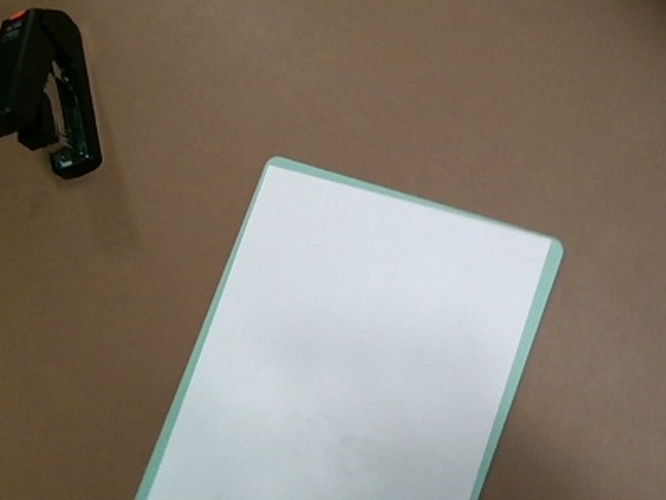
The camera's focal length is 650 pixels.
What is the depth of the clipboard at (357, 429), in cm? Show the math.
True size ≈ 22.0 cm
Endpoints: (186, 370), (486, 474)
Size in the image = √((486 − 186)² + (474 − 370)²) = 318 px
Distance = focal length × true size / size in the image = 650 × 22.0 / 318 = 45.0 cm
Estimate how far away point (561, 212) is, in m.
0.423
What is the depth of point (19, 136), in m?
0.466
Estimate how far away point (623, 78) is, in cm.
42.9
